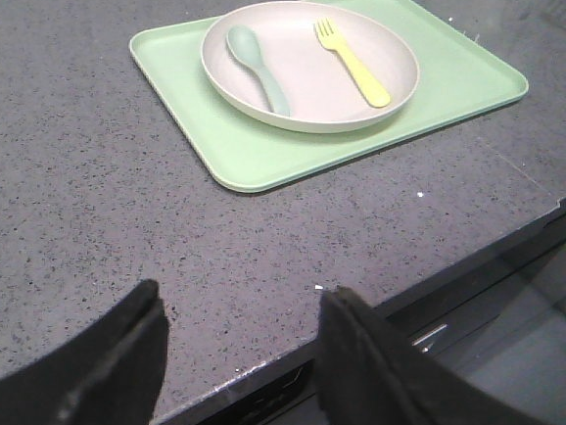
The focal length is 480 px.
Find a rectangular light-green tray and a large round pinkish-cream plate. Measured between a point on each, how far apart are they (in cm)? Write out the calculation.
Rectangular light-green tray: pixel (249, 155), depth ≈ 42.7 cm
Large round pinkish-cream plate: pixel (327, 105), depth ≈ 47.8 cm
Gap in the image plane ≈ 9.5 cm
Depth gap = 47.8 − 42.7 = 5.1 cm
Total distance = √(gap in the image plane² + depth gap²) = √(9.5² + 5.1²) = 10.8 cm
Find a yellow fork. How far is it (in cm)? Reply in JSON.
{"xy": [332, 39], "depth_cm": 55.5}
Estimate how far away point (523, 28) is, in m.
0.614
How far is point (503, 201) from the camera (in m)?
0.414
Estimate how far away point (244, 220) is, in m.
0.381
